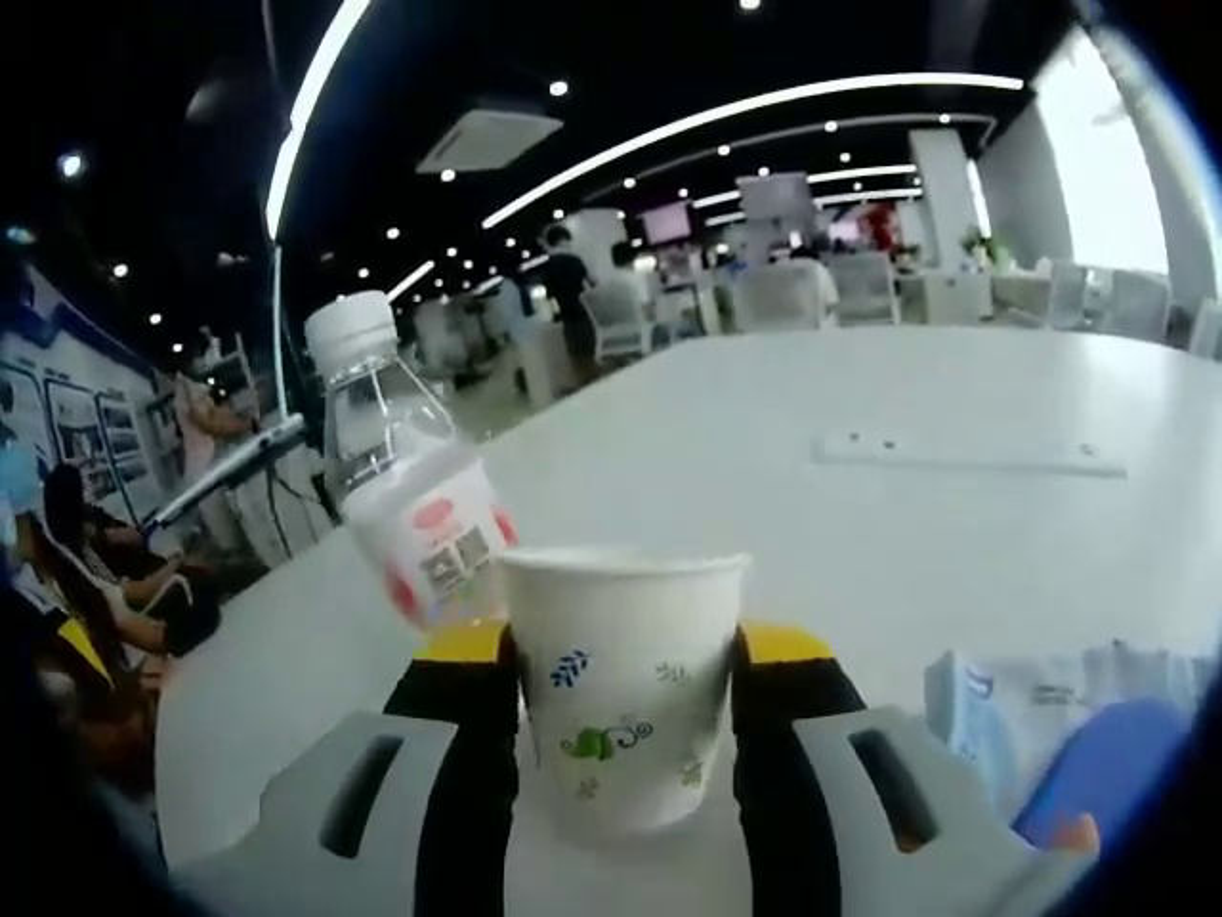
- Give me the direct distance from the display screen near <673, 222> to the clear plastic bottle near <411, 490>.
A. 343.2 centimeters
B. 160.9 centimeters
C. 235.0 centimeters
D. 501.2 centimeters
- A
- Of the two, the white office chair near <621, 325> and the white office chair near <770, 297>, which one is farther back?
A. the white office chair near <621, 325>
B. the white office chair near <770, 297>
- A
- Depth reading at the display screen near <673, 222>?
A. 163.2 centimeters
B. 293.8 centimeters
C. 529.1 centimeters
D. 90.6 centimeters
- B
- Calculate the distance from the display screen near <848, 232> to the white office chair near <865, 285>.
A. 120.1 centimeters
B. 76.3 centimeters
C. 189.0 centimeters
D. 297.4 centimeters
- D
